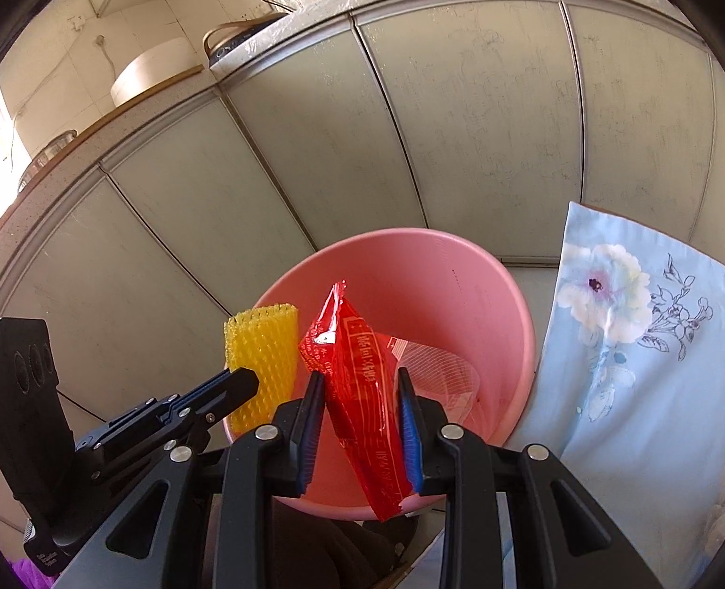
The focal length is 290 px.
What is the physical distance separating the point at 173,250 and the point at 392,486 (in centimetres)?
59.4

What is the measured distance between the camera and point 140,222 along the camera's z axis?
0.425 meters

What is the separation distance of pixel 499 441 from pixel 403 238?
0.594 feet

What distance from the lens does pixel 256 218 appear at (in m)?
0.708

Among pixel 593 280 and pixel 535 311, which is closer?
pixel 593 280

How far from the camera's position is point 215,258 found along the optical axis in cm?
59.9

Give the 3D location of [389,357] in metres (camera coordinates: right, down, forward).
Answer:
(0.010, 0.023, 0.107)

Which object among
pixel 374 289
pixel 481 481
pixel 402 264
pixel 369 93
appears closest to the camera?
pixel 481 481

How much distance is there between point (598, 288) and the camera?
0.144 meters

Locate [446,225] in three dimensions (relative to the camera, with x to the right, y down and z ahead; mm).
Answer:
(215, -179, 713)

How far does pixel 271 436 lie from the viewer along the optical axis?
74 millimetres

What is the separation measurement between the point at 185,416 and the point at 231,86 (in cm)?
75.1

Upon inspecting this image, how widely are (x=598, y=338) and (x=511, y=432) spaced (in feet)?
0.262

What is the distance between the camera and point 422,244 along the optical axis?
0.241 m

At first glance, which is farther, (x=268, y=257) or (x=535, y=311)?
(x=268, y=257)

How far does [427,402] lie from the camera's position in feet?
0.320

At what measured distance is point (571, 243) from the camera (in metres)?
0.172

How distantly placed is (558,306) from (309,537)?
10.26 inches

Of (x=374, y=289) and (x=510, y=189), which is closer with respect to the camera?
(x=374, y=289)

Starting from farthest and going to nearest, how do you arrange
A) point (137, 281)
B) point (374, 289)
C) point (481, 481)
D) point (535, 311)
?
point (535, 311) → point (137, 281) → point (374, 289) → point (481, 481)

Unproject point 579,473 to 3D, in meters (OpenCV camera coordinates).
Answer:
(0.109, 0.088, 0.092)

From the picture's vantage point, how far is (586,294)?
145 mm

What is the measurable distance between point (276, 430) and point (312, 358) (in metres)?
0.038
